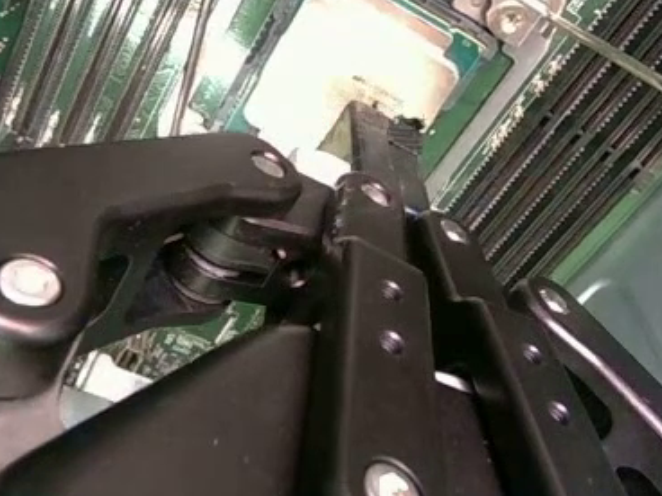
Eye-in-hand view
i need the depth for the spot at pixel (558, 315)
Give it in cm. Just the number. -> 12
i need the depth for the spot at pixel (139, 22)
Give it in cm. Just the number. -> 17
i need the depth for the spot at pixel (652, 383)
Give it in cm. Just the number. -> 11
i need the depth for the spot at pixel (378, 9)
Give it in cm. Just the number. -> 16
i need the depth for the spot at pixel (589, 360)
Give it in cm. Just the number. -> 11
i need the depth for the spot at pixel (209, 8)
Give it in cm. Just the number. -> 16
